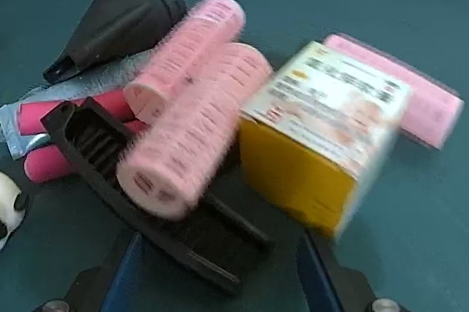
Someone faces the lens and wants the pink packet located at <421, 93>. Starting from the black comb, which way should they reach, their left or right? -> left
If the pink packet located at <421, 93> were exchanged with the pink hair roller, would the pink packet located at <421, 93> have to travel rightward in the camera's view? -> no
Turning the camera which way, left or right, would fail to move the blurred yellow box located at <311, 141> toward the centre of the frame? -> left
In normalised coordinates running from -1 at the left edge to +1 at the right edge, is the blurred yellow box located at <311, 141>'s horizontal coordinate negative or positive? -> positive
